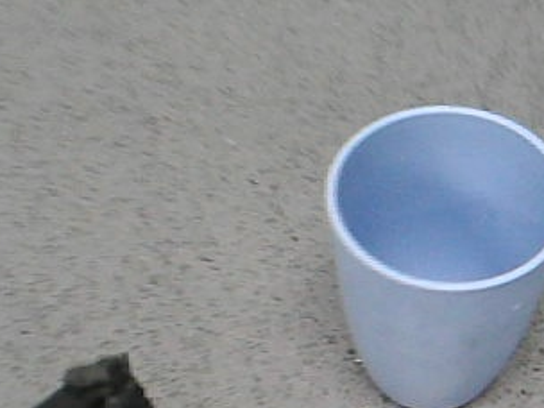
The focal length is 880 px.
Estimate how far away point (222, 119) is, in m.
0.457
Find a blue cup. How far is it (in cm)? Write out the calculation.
Position in the image: (450, 197)
Edge pixels: (433, 105), (480, 393)
Apparent size = √((480 − 433)² + (393 − 105)²) = 292 px
Real size ≈ 11.0 cm
Depth = focal length × real size ÷ apparent size = 880 × 11.0 ÷ 292 = 33.2 cm
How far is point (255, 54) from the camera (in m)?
0.489
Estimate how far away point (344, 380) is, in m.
0.360
